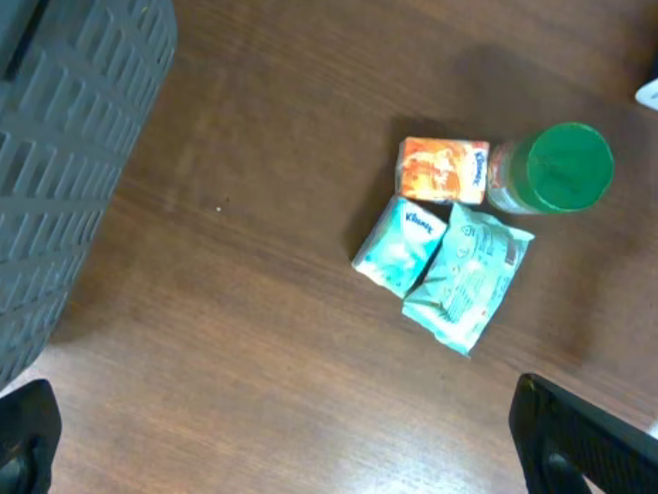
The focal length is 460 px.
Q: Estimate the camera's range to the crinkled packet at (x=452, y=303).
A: 0.384 metres.
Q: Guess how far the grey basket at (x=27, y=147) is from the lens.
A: 0.210 metres.
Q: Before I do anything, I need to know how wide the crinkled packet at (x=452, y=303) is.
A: 0.064 metres.
